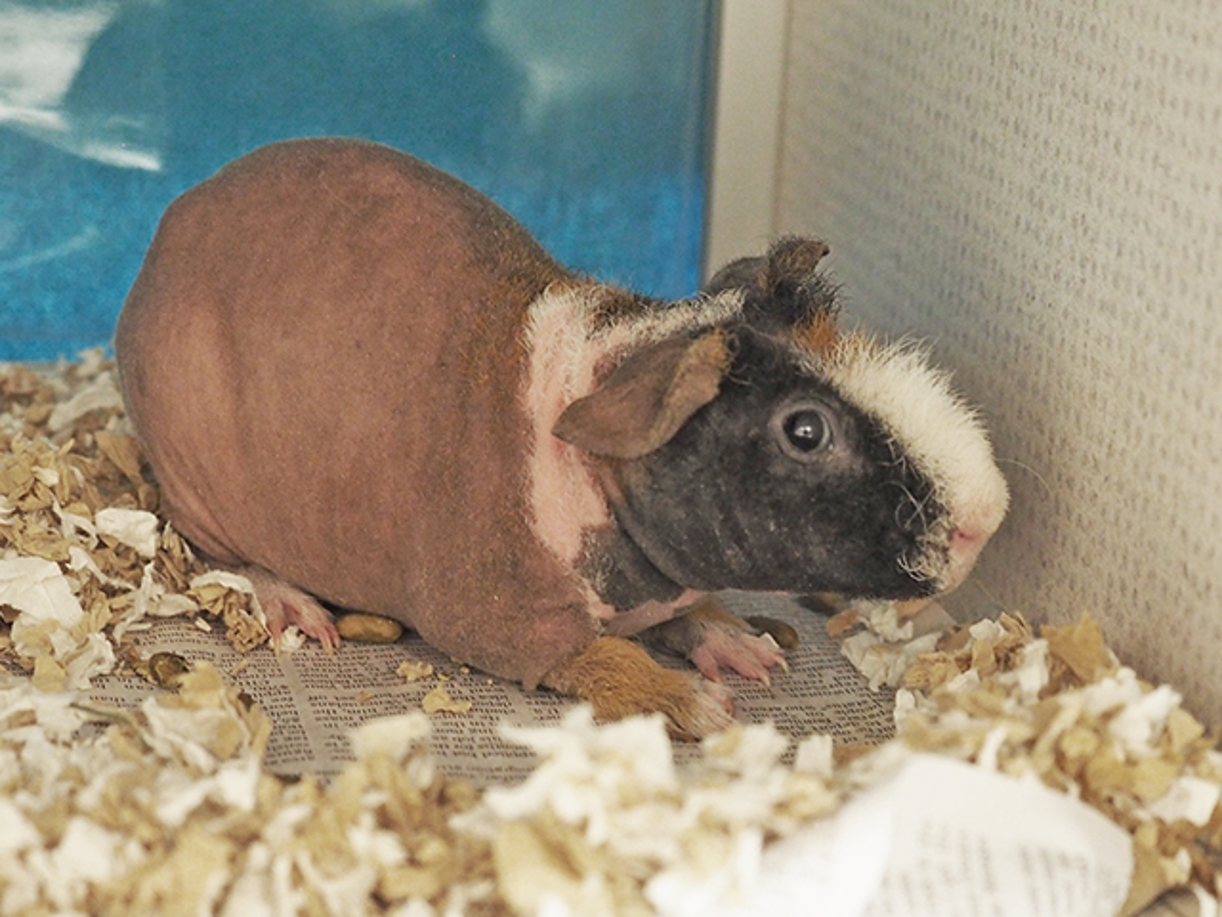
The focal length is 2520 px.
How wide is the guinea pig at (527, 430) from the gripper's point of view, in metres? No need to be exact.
Roughly 0.10 metres.

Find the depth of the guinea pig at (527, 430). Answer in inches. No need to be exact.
Roughly 25 inches.

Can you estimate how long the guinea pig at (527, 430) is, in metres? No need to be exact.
Roughly 0.23 metres.

